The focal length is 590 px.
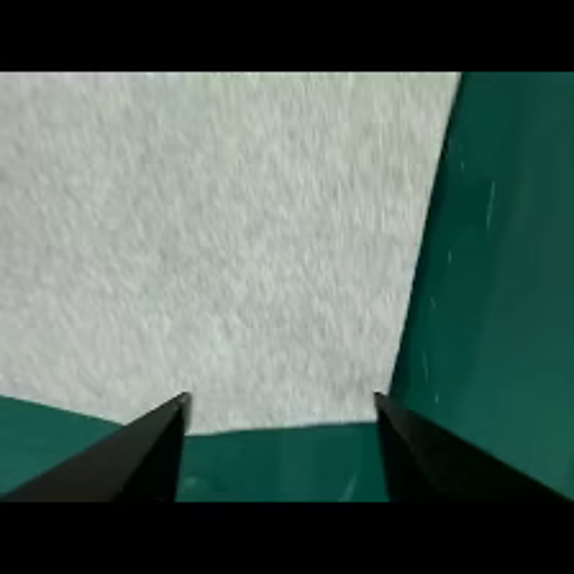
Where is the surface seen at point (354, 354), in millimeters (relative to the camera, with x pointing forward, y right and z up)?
(295, 53, -18)

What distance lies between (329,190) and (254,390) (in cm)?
11.2

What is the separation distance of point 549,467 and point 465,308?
0.319 ft

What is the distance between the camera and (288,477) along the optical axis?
333 mm

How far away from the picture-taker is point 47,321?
324 millimetres

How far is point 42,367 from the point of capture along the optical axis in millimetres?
337

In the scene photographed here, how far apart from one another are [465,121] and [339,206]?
0.204ft

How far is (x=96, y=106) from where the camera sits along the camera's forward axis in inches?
10.80

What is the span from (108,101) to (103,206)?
5.0 centimetres

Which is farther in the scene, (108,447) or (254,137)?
(254,137)

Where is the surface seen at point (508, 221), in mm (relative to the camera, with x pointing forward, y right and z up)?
(258, 114, 43)

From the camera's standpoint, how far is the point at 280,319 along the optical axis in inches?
11.60

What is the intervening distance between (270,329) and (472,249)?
0.336ft

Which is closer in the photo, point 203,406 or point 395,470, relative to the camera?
point 395,470

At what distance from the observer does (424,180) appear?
25.7 cm

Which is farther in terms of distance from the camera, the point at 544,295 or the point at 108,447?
the point at 544,295

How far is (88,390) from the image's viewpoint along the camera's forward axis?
1.104ft

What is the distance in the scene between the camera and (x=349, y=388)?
0.302 metres

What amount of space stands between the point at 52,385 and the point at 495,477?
280 mm

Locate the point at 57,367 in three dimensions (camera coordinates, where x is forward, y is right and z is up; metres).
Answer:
(0.335, -0.109, -0.028)

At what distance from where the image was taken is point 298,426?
31.7 centimetres
